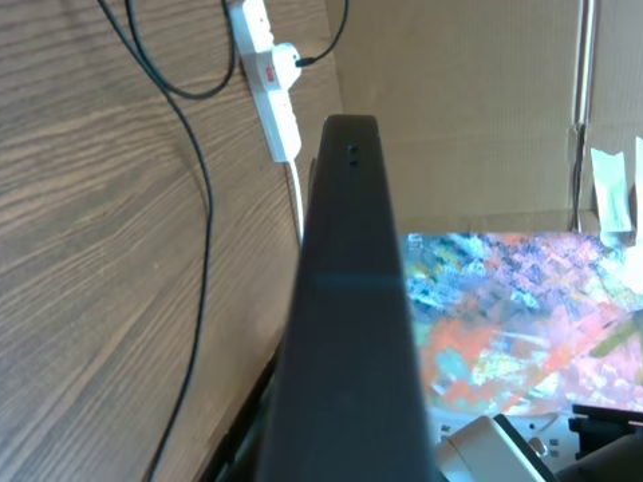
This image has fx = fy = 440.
<question>Estimate depth: the point at 484,212.</question>
<answer>35.7 inches</answer>
<question>If I'm looking through this camera, how far away is the point at 197,101?</question>
<answer>18.1 inches</answer>
<question>Which is further off, the point at 91,327 or the point at 281,173?</question>
<answer>the point at 281,173</answer>
<question>Estimate, in the real 3D scene, the distance from the point at 318,138 to the point at 157,110.</question>
<answer>15.8 inches</answer>
<question>Between the point at 139,417 and the point at 91,327, how far is it?</question>
<answer>3.9 inches</answer>
